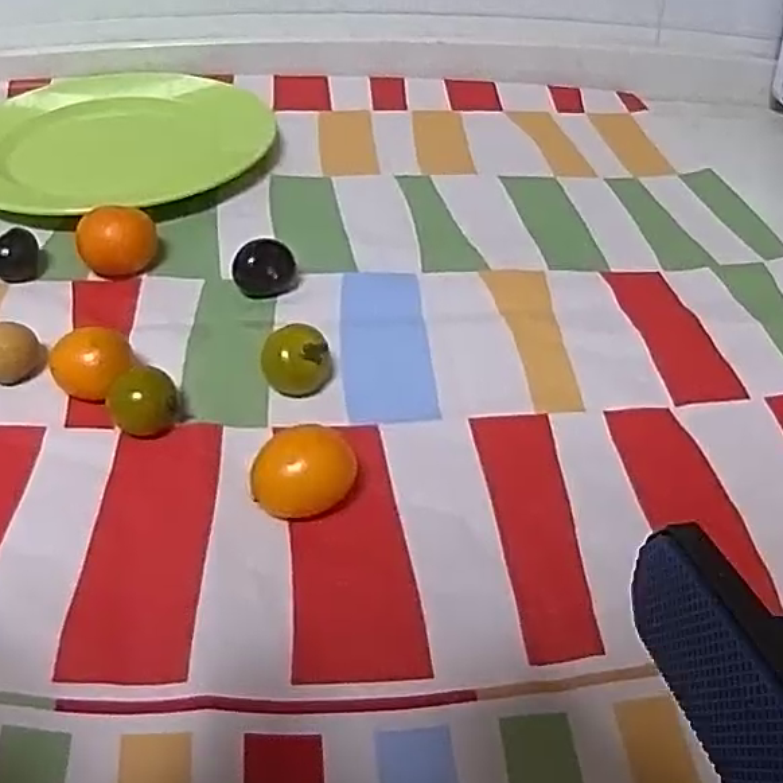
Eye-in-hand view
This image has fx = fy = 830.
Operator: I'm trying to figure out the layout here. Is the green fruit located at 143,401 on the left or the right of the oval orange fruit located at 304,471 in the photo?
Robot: Left
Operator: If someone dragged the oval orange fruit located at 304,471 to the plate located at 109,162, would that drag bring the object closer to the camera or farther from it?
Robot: Farther
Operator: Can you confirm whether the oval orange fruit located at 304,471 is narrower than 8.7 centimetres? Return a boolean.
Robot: True
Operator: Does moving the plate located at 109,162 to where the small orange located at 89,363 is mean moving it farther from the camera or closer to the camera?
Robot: Closer
